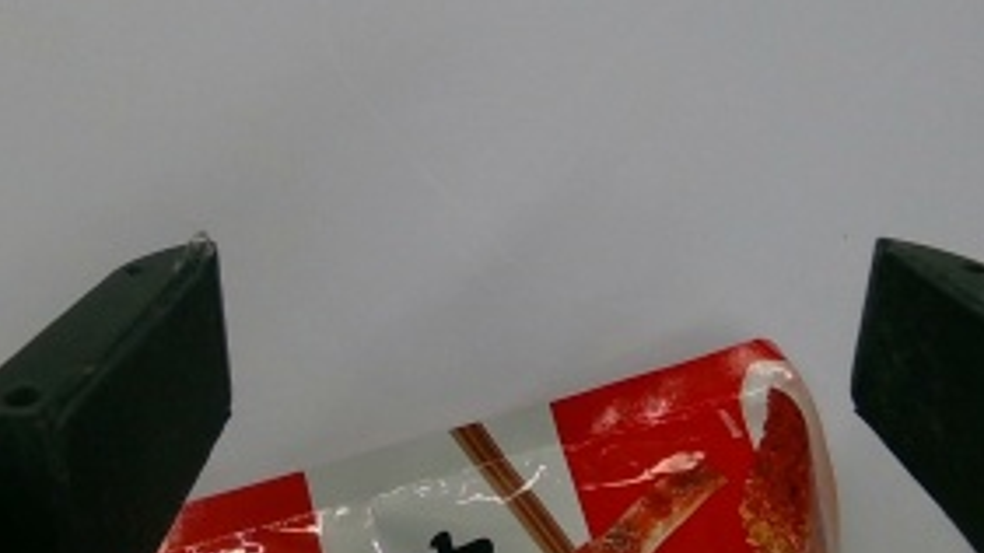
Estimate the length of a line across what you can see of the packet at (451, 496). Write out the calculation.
Physical span ≈ 13.4 cm
Opposite edges: (218, 496), (831, 496)
Apparent span = 831 - 218 = 613 px
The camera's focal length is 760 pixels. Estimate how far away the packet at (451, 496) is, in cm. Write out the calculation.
Depth = focal length * physical span / apparent span = 760 * 13.4 / 613 = 16.6 cm
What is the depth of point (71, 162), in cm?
23.3
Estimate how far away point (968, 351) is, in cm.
7.8
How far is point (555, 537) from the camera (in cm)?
15.7
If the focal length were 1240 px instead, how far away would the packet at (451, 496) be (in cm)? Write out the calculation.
Depth = focal length * physical span / apparent span = 1240 * 13.4 / 613 = 27.1 cm
